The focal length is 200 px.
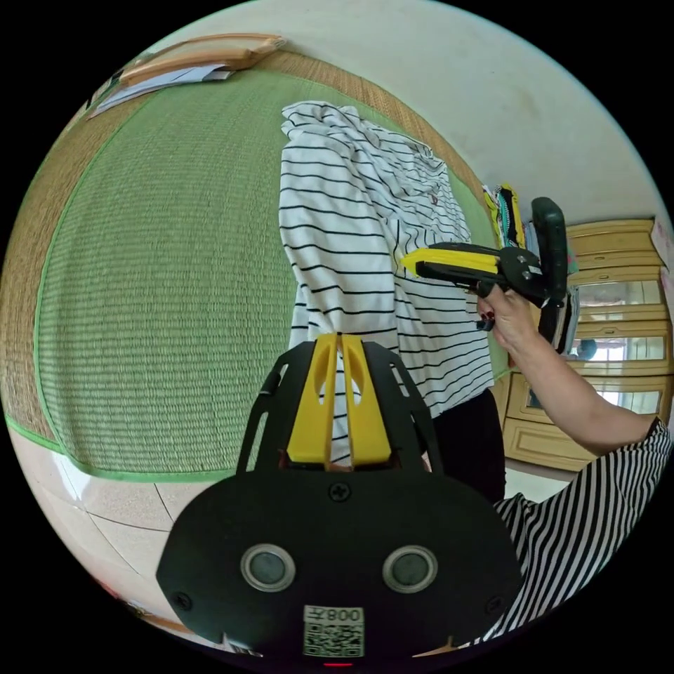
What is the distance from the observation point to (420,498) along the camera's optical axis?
0.143ft

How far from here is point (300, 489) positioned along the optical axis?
0.154ft

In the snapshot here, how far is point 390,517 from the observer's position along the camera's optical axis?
0.131 feet

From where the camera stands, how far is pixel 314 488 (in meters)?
0.047

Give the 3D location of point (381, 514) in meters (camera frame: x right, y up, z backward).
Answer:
(0.011, -0.046, -0.041)

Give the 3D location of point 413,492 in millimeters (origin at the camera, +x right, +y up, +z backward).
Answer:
(21, -43, -45)

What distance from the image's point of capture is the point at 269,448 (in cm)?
6.2

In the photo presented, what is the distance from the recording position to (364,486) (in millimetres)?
48

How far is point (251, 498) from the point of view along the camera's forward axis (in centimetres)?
4.3

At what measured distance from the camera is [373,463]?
61 millimetres

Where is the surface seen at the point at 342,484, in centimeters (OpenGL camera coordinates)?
(0.1, -4.1, -4.9)

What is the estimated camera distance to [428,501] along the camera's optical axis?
1.67 inches
